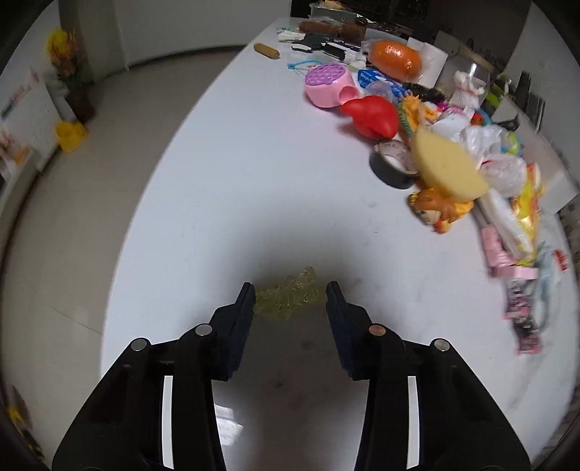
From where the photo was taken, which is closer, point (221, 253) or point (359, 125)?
point (221, 253)

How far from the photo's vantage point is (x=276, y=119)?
0.201 metres

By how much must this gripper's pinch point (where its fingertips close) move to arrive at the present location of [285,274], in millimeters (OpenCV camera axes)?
(-3, -12, 2)

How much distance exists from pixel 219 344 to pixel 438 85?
20.52 inches

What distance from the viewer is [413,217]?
0.533 feet

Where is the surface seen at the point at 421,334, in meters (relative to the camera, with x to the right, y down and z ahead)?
(0.087, 0.066, 0.120)

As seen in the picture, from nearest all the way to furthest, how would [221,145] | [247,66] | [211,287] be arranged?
[211,287], [221,145], [247,66]

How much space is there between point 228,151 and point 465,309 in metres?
0.235

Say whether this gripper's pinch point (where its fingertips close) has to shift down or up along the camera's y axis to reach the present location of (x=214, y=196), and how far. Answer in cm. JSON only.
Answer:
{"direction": "up", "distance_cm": 6.3}

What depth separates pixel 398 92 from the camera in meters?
0.228

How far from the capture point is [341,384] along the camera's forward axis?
0.343 ft

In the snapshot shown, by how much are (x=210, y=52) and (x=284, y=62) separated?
9.284ft

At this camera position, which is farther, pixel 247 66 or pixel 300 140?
pixel 247 66

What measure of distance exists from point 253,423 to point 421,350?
96 mm

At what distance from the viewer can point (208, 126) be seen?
0.190 m

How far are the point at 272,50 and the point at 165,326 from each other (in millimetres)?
417

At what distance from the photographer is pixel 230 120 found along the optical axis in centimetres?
19.7

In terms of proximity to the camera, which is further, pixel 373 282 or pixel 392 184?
pixel 392 184

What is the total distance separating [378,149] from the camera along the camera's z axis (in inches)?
6.77

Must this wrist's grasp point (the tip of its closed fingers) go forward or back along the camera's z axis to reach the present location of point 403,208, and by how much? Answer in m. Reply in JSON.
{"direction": "forward", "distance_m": 0.035}

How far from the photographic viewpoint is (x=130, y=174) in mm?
976

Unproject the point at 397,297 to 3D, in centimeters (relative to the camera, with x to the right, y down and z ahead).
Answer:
(6.9, 4.1, 13.1)

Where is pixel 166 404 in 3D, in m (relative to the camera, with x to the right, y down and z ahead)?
(-0.073, 0.099, 0.087)

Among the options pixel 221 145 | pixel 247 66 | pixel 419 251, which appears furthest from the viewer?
pixel 247 66

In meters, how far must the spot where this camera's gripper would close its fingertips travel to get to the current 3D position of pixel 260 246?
0.035

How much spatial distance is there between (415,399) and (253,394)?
0.342 feet

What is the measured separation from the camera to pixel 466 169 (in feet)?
0.460
